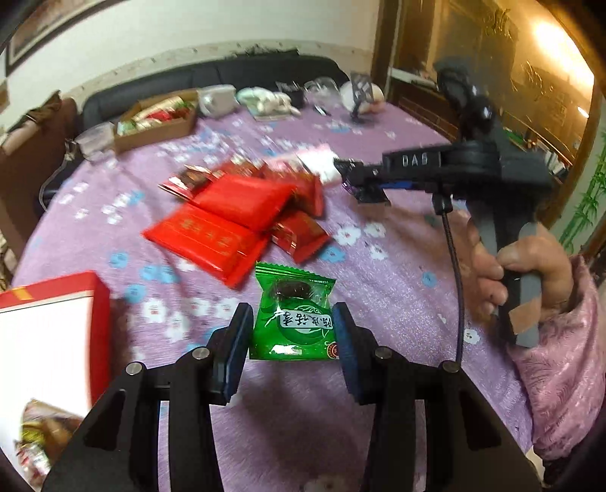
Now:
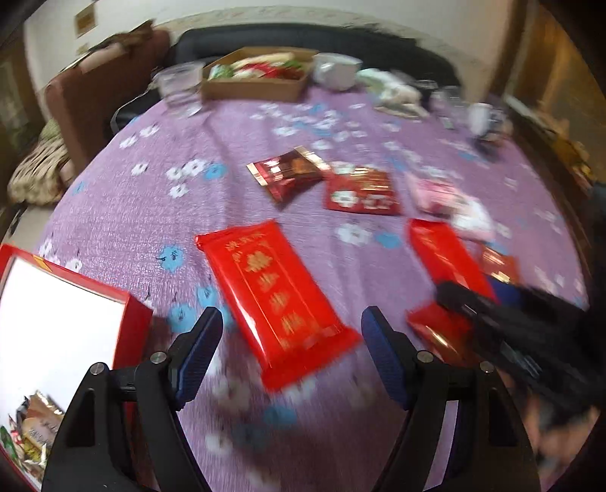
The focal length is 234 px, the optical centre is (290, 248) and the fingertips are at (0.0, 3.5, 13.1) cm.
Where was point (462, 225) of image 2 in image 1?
[326, 177]
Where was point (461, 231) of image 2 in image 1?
[326, 182]
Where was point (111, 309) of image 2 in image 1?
[82, 304]
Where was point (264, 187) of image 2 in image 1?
[173, 195]
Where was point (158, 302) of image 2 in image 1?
[117, 290]
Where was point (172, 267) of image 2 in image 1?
[121, 264]
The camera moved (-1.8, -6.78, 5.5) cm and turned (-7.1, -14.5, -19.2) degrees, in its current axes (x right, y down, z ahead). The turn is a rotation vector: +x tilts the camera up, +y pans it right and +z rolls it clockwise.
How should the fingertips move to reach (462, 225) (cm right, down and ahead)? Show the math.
In image 1: (326, 177)
Lens distortion: noticeable, but triangulation still works here
Without the rotation = (326, 177) rotated by (7.1, 14.5, 19.2) degrees = (423, 165)
Shift in y = 165 - 225 = -60 px
Pixels from centre = 165 - 248 = -83 px
Depth = (focal length × move down - pixels from centre × move ahead) / shift = (234 × (-6.78) - (-83) × 5.5) / (-60) = (-1586.52 - (-456.5)) / (-60) = -1130.02 / (-60) = 18.8 cm
Right of the camera ≈ 17.2 cm
Down from the camera ≈ -2.3 cm
Offset = (right, down, depth) - fingertips = (17.2, -2.3, 18.8) - (0.0, 3.5, 13.1) = (17.2, -5.8, 5.7) cm
Would the fingertips close on that exact spot? no
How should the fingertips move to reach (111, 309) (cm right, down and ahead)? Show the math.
In image 1: (82, 304)
Lens distortion: too large to triangulate
Estimated depth ≈ 12.1 cm
Right of the camera ≈ -12.2 cm
Down from the camera ≈ 4.1 cm
Offset = (right, down, depth) - fingertips = (-12.2, 4.1, 12.1) - (0.0, 3.5, 13.1) = (-12.2, 0.6, -1.0) cm
Would the fingertips close on that exact spot? no
